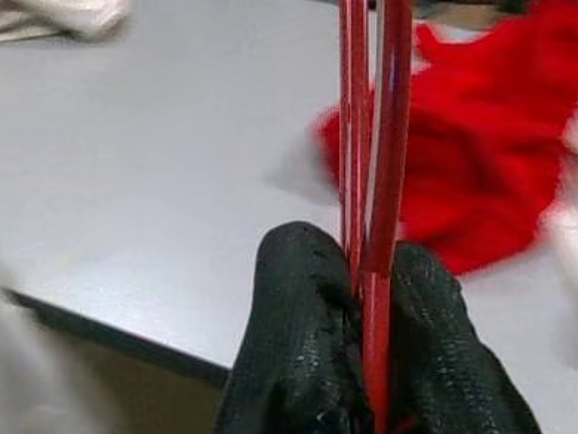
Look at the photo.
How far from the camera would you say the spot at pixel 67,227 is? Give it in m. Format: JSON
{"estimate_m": 0.350}
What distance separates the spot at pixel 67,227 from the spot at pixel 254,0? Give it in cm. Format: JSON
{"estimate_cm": 60.8}
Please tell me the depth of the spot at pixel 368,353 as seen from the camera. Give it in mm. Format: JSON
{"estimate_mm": 68}
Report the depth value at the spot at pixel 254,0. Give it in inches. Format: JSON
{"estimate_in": 34.0}
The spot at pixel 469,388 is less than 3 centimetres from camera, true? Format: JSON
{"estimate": false}
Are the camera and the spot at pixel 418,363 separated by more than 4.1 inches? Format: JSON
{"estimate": false}
